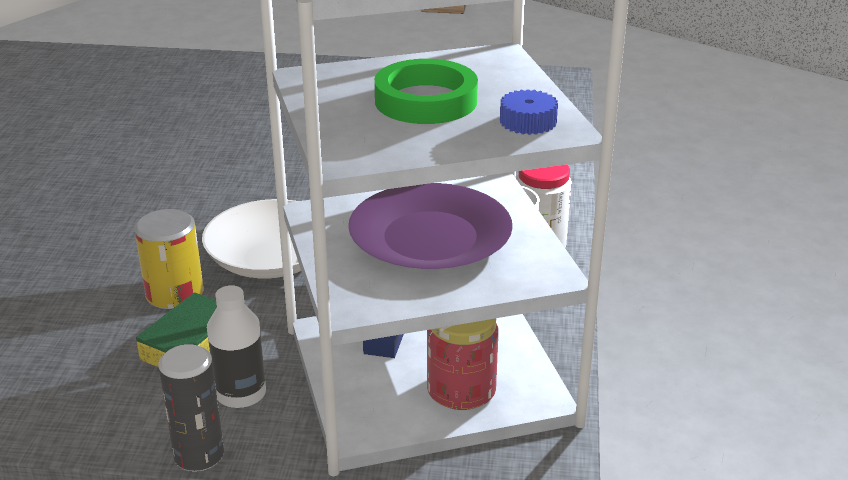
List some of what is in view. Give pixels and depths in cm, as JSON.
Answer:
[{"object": "can", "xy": [191, 407], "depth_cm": 111.4}, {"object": "bottle", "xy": [236, 350], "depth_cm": 120.8}]

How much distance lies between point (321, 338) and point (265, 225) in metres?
0.52

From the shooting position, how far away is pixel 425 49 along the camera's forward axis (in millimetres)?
3987

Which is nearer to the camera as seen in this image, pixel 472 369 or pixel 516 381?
pixel 472 369

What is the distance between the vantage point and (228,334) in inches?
47.21

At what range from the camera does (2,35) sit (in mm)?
4104

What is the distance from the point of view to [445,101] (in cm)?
106.2

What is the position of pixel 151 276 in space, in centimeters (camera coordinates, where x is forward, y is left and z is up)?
(138.3, 34.1, -4.6)

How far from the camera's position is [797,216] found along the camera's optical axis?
9.862 feet

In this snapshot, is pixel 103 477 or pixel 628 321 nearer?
pixel 103 477

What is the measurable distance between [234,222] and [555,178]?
45.0 centimetres

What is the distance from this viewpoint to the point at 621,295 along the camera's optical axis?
8.840 ft

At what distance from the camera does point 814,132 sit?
3.43m

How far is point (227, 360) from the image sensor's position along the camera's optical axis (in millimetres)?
1214

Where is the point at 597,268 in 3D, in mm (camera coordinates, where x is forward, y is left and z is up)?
(1108, -174, -29)

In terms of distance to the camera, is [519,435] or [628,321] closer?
[519,435]

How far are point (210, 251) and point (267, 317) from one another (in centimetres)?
14.1

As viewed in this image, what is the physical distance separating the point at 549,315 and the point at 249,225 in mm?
446
